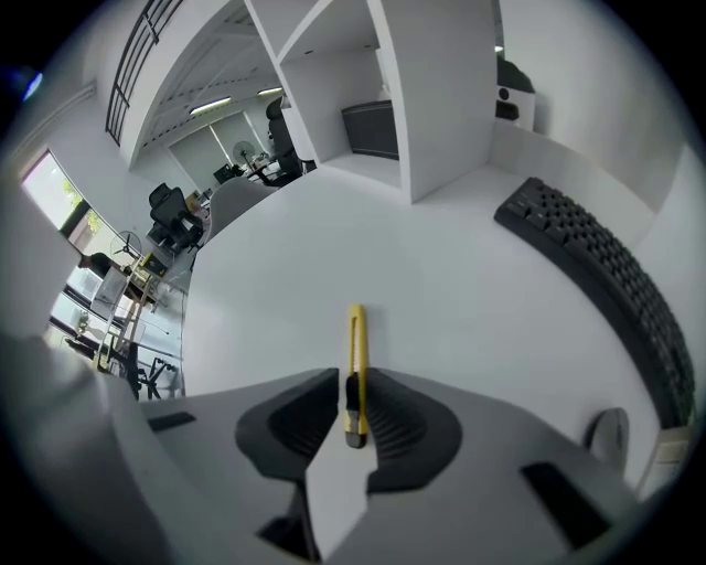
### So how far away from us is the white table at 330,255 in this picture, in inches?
Estimated at 7.0 in.

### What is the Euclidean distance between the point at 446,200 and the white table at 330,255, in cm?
roughly 16.1 cm

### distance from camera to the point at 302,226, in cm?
Around 22.3 cm.

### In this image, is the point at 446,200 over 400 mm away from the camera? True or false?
false

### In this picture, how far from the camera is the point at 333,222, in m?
The depth is 0.210 m.

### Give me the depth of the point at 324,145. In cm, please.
That's 30.0 cm.

